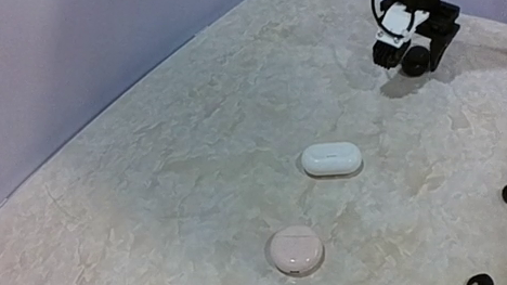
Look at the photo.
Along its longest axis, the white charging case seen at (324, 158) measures 6.7cm.
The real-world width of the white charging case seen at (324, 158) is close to 3.5cm.
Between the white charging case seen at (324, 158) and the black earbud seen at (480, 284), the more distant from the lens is the white charging case.
